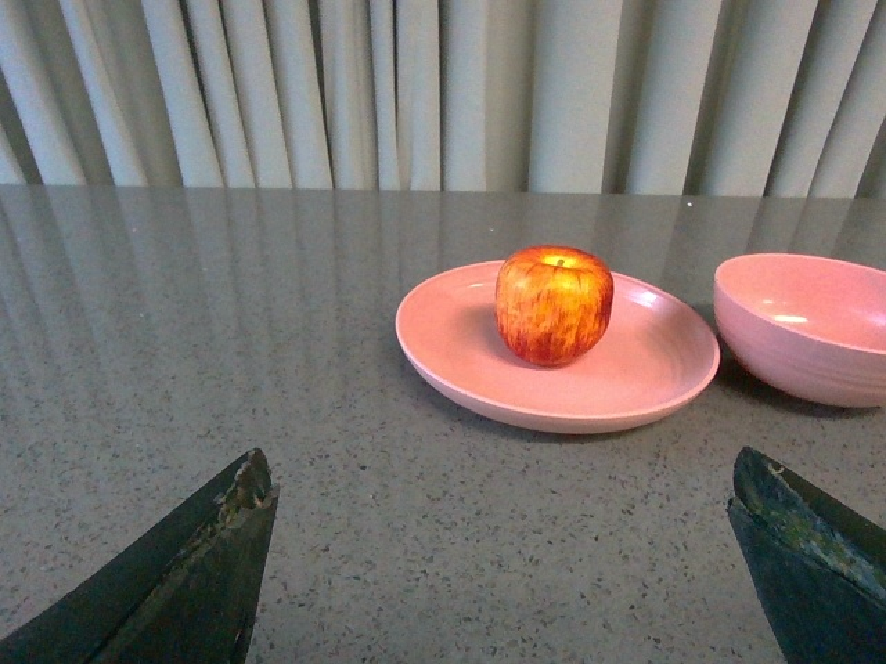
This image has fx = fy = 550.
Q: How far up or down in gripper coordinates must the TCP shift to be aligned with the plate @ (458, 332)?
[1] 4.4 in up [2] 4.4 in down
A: [2]
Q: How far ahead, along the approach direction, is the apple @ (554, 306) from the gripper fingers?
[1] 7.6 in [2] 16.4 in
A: [1]
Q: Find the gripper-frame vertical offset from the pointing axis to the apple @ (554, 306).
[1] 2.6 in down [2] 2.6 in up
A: [1]
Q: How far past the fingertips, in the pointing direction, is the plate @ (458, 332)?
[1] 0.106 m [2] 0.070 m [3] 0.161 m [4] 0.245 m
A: [4]
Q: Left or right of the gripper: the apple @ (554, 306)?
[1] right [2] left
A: [1]
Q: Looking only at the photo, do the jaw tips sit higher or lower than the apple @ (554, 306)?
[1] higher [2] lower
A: [2]
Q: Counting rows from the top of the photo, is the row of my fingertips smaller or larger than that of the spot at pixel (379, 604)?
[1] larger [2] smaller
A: [2]
